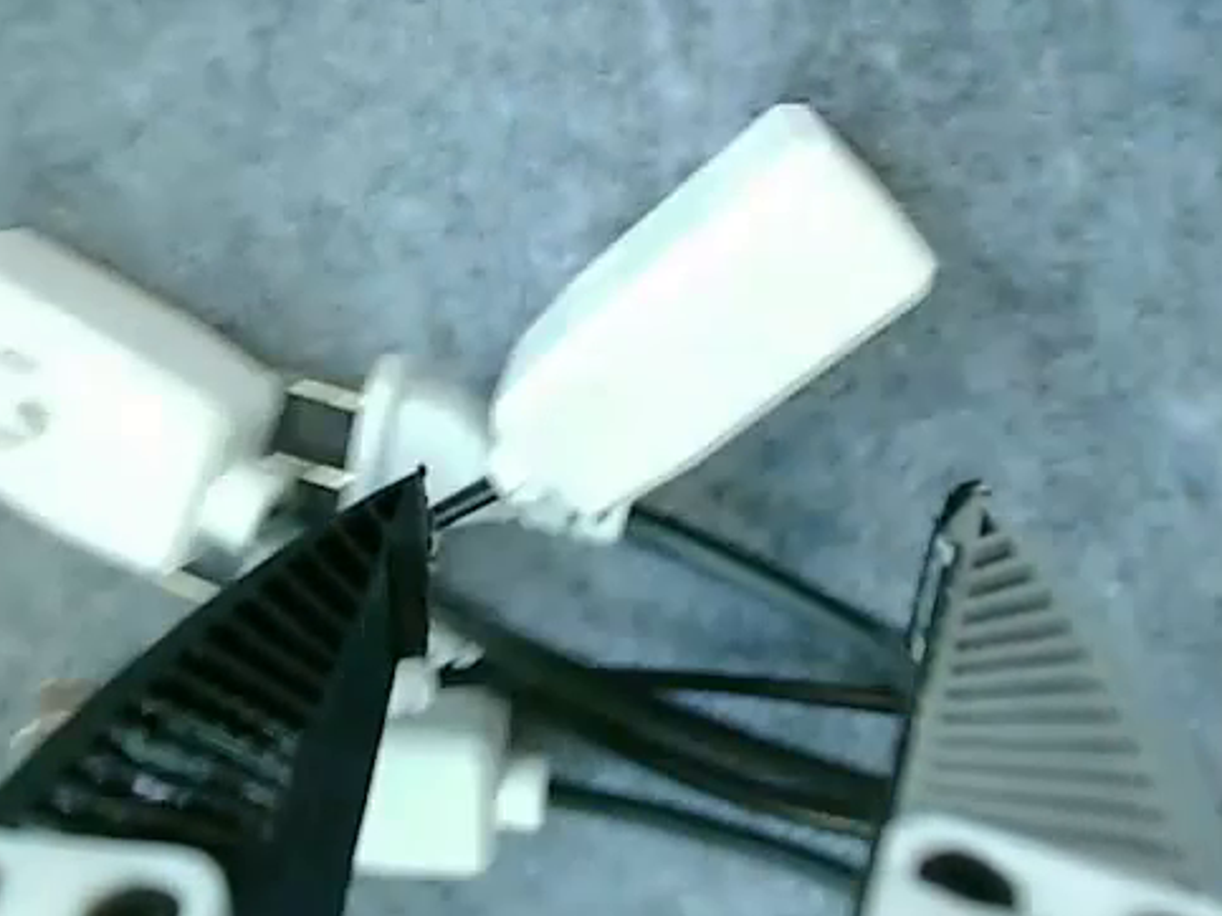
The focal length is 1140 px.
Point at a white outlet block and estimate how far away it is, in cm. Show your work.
Position in the image: (39, 378)
Opposite edges: (0, 498), (125, 281)
Size in the image = sqrt((125 - 0)^2 + (498 - 281)^2) = 250 px
Physical size ≈ 3.3 cm
Distance = focal length * physical size / size in the image = 1140 * 3.3 / 250 = 15.0 cm
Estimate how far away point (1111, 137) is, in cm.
12.8
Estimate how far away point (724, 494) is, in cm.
15.8
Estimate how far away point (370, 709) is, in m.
0.111
